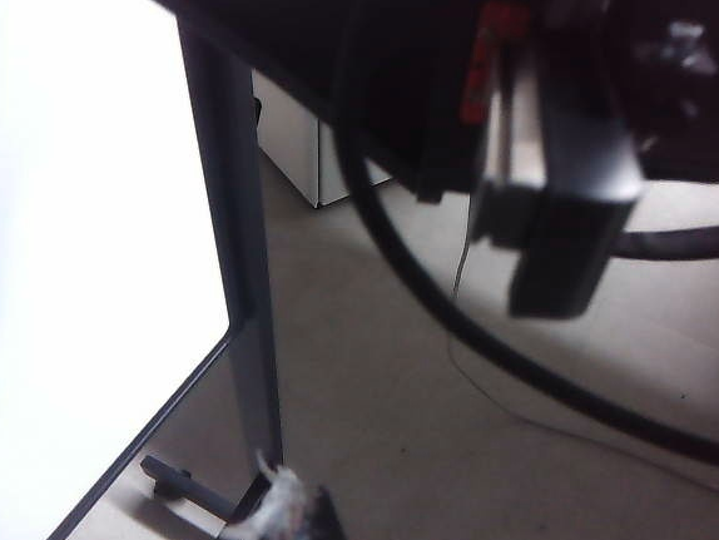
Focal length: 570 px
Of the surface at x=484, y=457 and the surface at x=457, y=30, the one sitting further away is the surface at x=484, y=457.
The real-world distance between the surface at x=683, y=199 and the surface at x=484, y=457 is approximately 958 mm.
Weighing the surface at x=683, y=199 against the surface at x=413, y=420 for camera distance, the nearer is the surface at x=413, y=420.
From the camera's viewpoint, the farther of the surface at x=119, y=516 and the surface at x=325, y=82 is the surface at x=119, y=516.
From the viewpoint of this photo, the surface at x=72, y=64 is 231 mm away.
